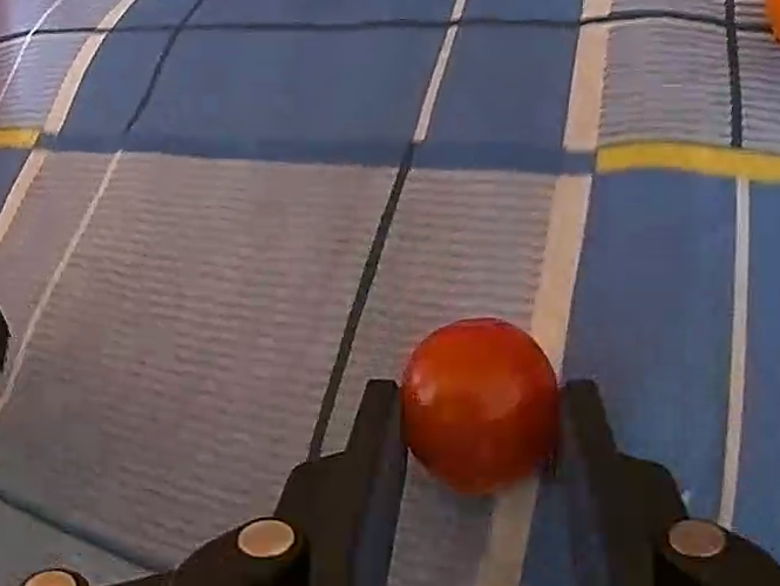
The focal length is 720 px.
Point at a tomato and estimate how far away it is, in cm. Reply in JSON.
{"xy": [477, 382], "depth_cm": 11.1}
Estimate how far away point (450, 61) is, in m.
0.19
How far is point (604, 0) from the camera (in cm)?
19.0
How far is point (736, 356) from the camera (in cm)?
12.9
